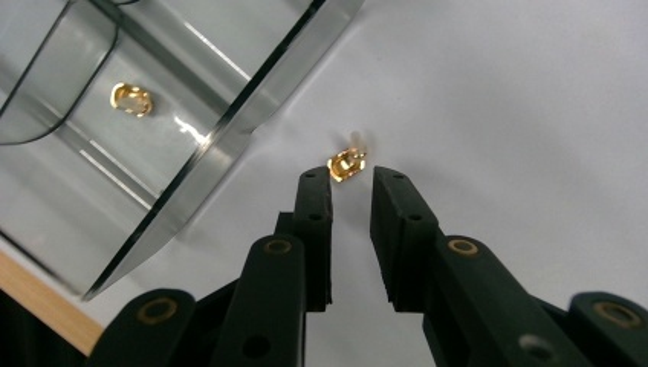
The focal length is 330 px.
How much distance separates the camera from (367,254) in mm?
128

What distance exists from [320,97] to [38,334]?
0.672ft

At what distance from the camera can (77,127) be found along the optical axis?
0.411 ft

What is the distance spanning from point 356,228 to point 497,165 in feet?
0.181

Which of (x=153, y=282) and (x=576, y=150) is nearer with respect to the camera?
(x=576, y=150)

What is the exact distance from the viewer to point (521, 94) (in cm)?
11.3

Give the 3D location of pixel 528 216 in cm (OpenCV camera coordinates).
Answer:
(7.5, 1.2, 12.1)

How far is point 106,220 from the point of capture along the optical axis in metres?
0.132

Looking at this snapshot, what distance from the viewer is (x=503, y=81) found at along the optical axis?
4.44 inches

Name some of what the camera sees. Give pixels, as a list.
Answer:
- small gold ring (346,164)

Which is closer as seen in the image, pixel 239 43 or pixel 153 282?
pixel 239 43

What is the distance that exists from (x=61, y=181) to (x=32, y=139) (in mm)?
19

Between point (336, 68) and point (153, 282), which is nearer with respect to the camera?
point (336, 68)

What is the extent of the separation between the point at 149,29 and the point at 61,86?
0.040 m

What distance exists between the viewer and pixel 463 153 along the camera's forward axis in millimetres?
118

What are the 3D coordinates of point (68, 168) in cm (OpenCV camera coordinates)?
(-10.0, -0.6, 12.9)

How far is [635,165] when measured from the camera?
0.377 ft

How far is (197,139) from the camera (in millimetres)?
123
